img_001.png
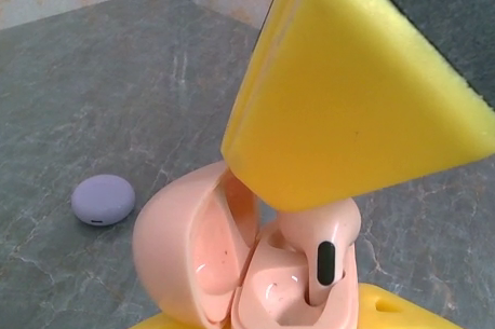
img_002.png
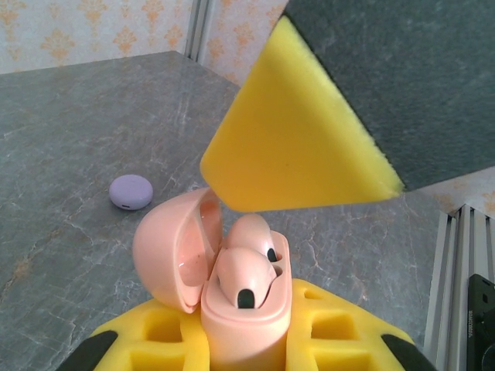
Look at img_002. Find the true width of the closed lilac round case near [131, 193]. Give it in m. 0.049 m
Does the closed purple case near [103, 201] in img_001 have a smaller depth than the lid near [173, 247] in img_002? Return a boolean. false
